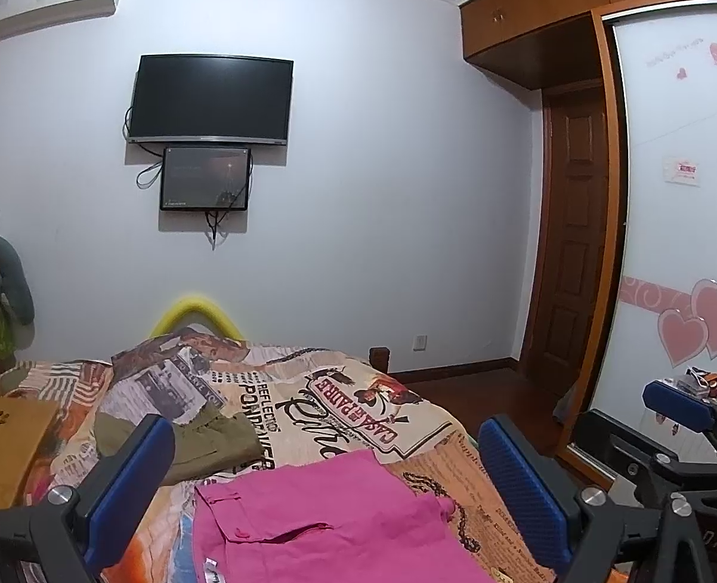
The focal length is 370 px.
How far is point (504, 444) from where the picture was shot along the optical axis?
96 mm

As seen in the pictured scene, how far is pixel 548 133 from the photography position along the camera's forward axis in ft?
7.000

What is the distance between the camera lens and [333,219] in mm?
1803

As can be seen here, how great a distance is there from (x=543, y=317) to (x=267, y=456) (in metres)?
2.227

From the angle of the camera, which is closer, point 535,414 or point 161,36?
point 161,36

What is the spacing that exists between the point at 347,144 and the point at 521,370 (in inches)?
75.69

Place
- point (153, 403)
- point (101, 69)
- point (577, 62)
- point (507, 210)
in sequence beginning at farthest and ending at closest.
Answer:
point (507, 210)
point (577, 62)
point (101, 69)
point (153, 403)

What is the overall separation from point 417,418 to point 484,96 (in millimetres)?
2117

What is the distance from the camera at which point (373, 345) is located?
6.733ft

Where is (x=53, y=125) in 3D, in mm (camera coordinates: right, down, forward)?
(-1392, -821, 1135)

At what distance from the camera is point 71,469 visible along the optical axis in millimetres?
398

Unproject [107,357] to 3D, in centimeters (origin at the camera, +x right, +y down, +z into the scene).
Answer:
(-121.5, 30.6, 145.4)

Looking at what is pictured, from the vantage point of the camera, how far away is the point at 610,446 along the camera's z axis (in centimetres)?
11.2

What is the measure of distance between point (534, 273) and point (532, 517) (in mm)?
2576

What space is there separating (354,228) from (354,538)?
5.270 feet

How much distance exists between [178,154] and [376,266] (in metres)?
1.141

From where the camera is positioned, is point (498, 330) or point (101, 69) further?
point (498, 330)

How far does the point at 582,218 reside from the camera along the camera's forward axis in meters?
1.966

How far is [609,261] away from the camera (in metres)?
1.194

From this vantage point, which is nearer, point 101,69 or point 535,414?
point 101,69

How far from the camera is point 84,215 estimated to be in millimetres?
1303

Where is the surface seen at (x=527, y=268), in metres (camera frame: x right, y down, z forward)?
(1.208, -0.173, 2.418)

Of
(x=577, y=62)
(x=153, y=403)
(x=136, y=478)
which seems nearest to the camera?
(x=136, y=478)
